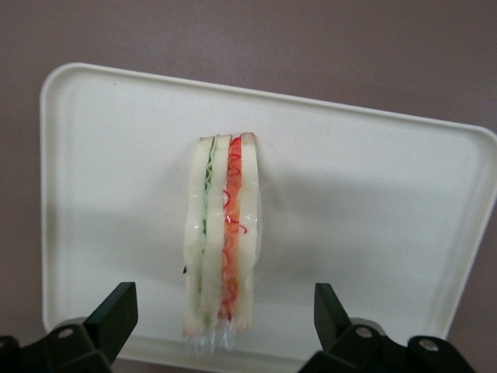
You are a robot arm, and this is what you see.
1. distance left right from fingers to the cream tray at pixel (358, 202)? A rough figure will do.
4 inches to the right
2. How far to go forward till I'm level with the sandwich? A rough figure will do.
1 inch
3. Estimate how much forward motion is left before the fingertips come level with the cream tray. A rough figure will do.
4 inches
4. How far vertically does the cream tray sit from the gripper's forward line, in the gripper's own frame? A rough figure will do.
1 inch up
